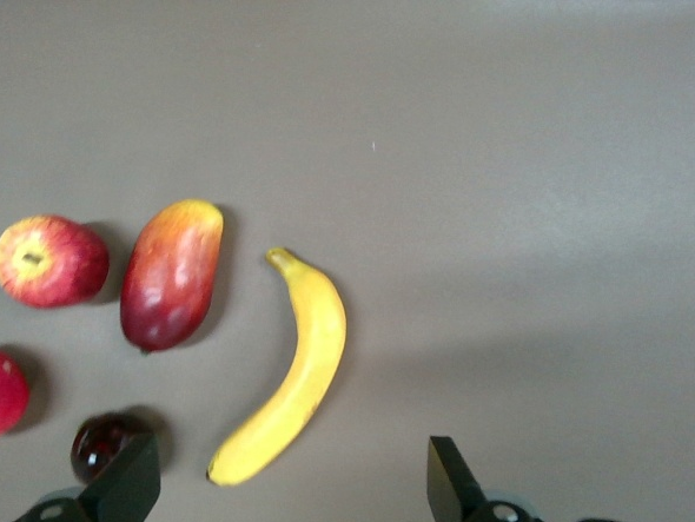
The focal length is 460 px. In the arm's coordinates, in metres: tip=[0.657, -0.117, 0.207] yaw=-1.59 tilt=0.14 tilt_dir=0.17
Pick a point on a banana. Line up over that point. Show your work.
Banana: pixel (295, 367)
Where the gripper would land: (315, 382)
Offset right in the image ≈ -0.015 m
Offset up in the image ≈ 0.012 m
Image right, in the arm's axes = (cos(yaw), sin(yaw)) = (cos(-1.59), sin(-1.59)) = (-0.019, -1.000)
Image up, in the arm's axes = (-sin(yaw), cos(yaw)) = (1.000, -0.019)
Move = offset right × image right + offset up × image up = -0.015 × (-0.019, -1.000) + 0.012 × (1.000, -0.019) = (0.012, 0.015) m
Goal = tip + move = (0.657, -0.117) + (0.012, 0.015) = (0.669, -0.102) m
Length of the move = √(0.012² + 0.015²) = 0.019 m
Lined up before moving (within 0.02 m)? 0.019 < 0.02, so yes
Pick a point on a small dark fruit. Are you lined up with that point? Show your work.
Small dark fruit: pixel (101, 443)
Where the gripper would land: (315, 382)
Offset right in the image ≈ -0.155 m
Offset up in the image ≈ -0.041 m
Image right, in the arm's axes = (cos(yaw), sin(yaw)) = (cos(-1.59), sin(-1.59)) = (-0.019, -1.000)
Image up, in the arm's axes = (-sin(yaw), cos(yaw)) = (1.000, -0.019)
Move = offset right × image right + offset up × image up = -0.155 × (-0.019, -1.000) + (-0.041) × (1.000, -0.019) = (-0.038, 0.156) m
Goal = tip + move = (0.657, -0.117) + (-0.038, 0.156) = (0.619, 0.039) m
Length of the move = √((-0.038)² + 0.156²) = 0.161 m
Lined up (within 0.02 m)? 0.161 ≥ 0.02, so no
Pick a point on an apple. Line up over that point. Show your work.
Apple: pixel (50, 258)
Where the gripper would land: (315, 382)
Offset right in the image ≈ -0.184 m
Offset up in the image ≈ 0.092 m
Image right, in the arm's axes = (cos(yaw), sin(yaw)) = (cos(-1.59), sin(-1.59)) = (-0.019, -1.000)
Image up, in the arm's axes = (-sin(yaw), cos(yaw)) = (1.000, -0.019)
Move = offset right × image right + offset up × image up = -0.184 × (-0.019, -1.000) + 0.092 × (1.000, -0.019) = (0.095, 0.182) m
Goal = tip + move = (0.657, -0.117) + (0.095, 0.182) = (0.752, 0.065) m
Length of the move = √(0.095² + 0.182²) = 0.205 m
Lined up before moving (within 0.02 m)? 0.205 ≥ 0.02, so no
